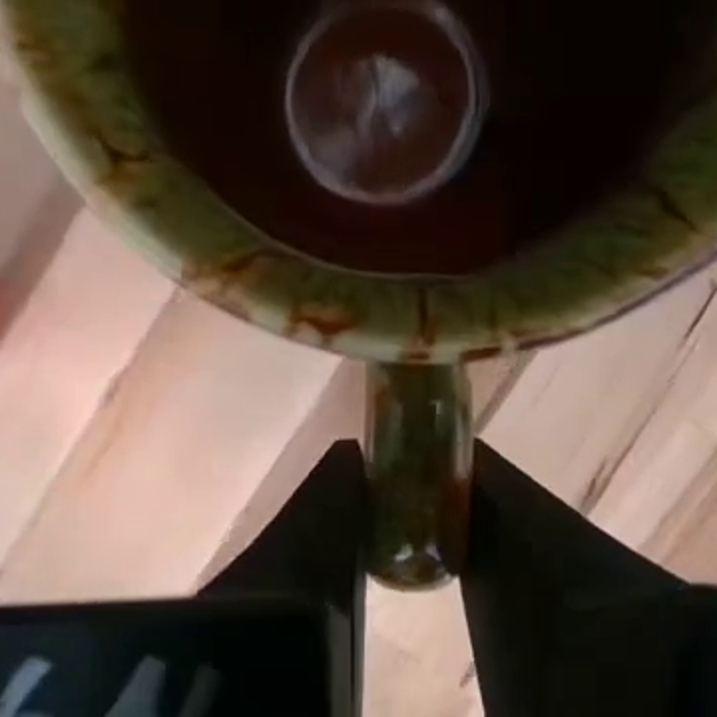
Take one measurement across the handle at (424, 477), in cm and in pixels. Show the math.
True size ~ 1.4 cm
Opposite edges: (367, 477), (471, 477)
Apparent size = 471 - 367 = 104 px
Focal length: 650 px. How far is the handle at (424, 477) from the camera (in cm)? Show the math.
Distance = focal length * true size / apparent size = 650 * 1.4 / 104 = 8.7 cm
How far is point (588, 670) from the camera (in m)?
0.054
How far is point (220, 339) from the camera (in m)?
0.191
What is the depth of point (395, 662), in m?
0.193
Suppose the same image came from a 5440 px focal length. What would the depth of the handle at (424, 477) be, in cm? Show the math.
Distance = focal length * true size / apparent size = 5440 * 1.4 / 104 = 73.2 cm
